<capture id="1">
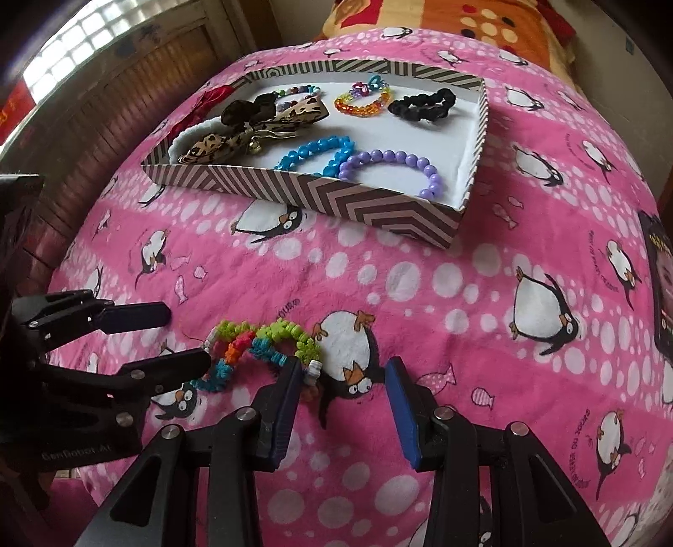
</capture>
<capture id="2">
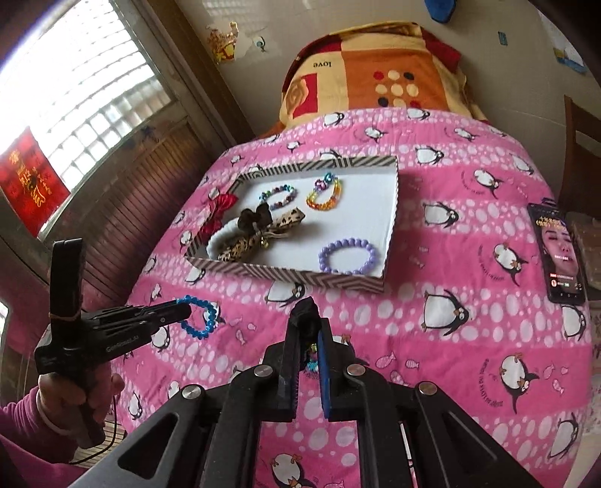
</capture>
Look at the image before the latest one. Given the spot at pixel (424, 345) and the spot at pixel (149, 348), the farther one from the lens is the spot at pixel (149, 348).
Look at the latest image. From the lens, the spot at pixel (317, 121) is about 47.7 cm away.
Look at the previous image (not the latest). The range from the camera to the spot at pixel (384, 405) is 11.5 cm.
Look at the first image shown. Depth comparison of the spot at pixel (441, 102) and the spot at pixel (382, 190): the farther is the spot at pixel (441, 102).
